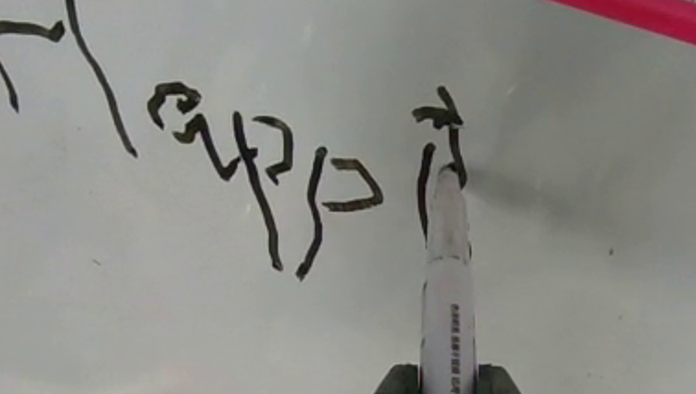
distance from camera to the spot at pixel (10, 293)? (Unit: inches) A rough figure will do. 11 in
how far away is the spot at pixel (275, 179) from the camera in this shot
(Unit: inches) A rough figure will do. 8 in
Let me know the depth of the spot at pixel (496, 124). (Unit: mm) 164 mm
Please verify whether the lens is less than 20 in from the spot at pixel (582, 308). yes
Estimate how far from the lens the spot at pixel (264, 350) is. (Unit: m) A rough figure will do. 0.25 m
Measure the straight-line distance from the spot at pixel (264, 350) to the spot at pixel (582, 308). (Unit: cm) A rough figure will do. 10 cm
